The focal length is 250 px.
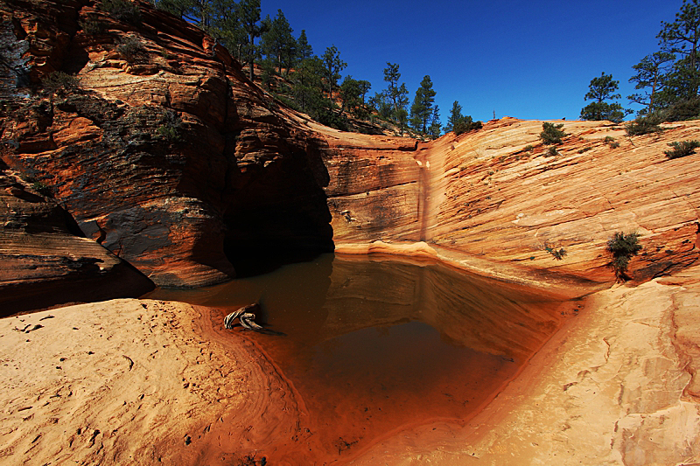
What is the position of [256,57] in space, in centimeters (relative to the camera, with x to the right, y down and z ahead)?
(-1390, -2623, 3731)

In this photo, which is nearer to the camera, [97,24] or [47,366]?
[47,366]

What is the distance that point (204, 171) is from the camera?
1122 cm

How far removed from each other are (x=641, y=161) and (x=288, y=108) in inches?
811

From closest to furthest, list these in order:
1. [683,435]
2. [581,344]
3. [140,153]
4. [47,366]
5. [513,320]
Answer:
[683,435] < [47,366] < [581,344] < [513,320] < [140,153]

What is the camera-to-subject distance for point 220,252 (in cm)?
1161

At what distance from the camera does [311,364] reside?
5566 millimetres

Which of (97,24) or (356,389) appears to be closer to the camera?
(356,389)

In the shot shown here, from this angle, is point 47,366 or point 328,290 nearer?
point 47,366

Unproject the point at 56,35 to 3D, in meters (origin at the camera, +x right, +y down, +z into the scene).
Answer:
(-11.32, -7.63, 9.65)

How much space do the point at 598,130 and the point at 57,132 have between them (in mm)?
22134

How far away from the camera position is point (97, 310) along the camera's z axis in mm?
6090

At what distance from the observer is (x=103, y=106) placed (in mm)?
9453

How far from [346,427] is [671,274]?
413 inches

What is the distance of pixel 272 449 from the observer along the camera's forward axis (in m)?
3.46

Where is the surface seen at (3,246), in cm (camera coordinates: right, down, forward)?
(-903, 34, 653)

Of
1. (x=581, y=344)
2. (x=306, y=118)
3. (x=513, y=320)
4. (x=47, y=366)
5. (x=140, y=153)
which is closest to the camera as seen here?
(x=47, y=366)

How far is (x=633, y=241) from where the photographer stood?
820 cm

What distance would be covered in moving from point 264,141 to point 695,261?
54.9 ft

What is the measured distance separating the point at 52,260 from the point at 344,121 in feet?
94.2

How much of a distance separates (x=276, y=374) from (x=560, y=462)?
4581 mm

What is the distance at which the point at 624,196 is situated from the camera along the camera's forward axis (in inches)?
356

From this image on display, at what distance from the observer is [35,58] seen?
923 cm
